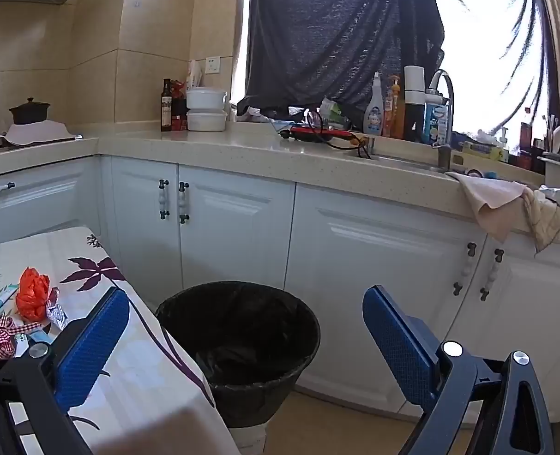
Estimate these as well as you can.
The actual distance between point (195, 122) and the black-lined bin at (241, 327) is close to 89.3 centimeters.
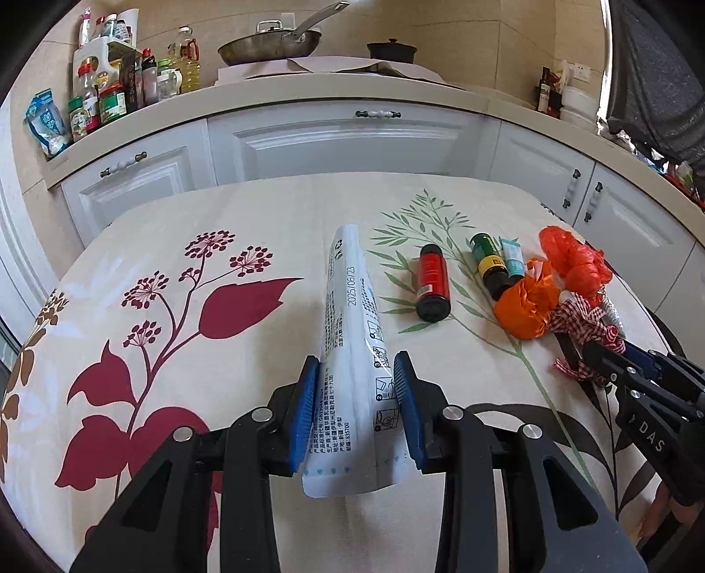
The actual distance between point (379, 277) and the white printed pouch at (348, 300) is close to 9.4 centimeters.
